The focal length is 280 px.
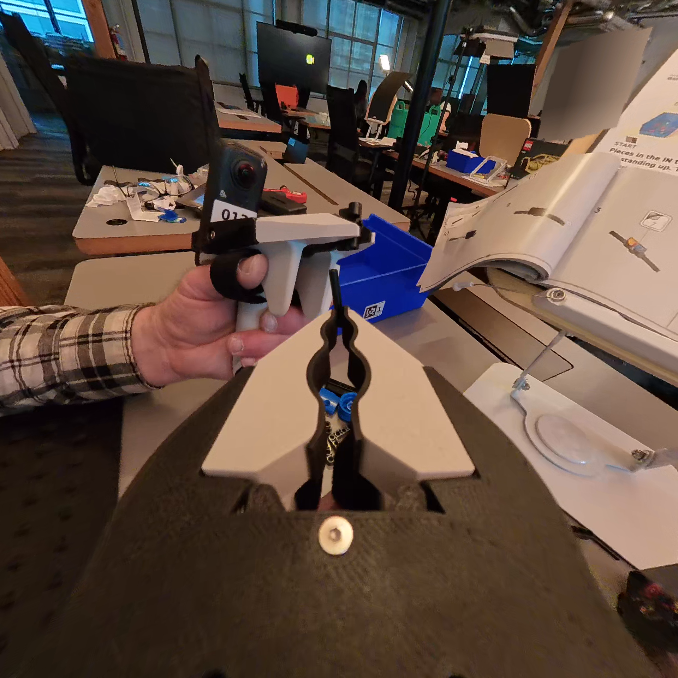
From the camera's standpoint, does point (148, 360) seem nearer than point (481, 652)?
No

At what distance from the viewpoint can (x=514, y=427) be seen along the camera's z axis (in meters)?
0.348

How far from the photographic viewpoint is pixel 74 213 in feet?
7.652

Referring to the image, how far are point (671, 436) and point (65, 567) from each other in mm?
649

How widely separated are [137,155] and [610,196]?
110.4cm

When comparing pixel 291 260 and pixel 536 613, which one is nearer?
pixel 536 613

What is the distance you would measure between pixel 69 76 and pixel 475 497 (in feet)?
3.994

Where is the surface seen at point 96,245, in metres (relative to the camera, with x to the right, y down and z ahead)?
(-0.443, -0.170, 0.519)

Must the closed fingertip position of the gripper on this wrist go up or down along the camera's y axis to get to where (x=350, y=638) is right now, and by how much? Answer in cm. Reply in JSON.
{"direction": "down", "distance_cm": 5.6}

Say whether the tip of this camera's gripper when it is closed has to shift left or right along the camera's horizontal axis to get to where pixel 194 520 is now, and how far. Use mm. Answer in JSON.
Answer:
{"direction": "left", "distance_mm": 28}

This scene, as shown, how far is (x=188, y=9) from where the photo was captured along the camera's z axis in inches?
194.80

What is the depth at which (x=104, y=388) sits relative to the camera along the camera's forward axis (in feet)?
0.845

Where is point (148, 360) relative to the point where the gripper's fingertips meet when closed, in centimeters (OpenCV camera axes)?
(-16.5, 3.4, 9.4)

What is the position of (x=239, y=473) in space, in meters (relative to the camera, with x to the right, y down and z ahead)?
(-0.022, 0.030, 0.063)

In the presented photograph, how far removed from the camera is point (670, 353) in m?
0.203

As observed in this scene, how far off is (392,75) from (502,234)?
329.1 centimetres

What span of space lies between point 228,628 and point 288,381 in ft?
0.181

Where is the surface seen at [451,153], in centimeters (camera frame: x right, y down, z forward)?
(80.4, -132.2, 202.6)

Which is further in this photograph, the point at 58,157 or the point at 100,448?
the point at 58,157

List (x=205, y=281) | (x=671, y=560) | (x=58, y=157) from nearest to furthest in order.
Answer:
(x=205, y=281) → (x=671, y=560) → (x=58, y=157)

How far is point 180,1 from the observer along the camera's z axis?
15.970 feet

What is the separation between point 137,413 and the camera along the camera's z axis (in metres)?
0.307

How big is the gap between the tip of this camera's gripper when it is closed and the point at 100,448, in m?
0.271

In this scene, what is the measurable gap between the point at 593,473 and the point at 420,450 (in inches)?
14.67

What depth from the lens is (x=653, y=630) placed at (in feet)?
0.638

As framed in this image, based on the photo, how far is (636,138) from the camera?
0.261 m

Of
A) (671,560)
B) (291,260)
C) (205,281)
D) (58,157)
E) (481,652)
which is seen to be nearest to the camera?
(481,652)
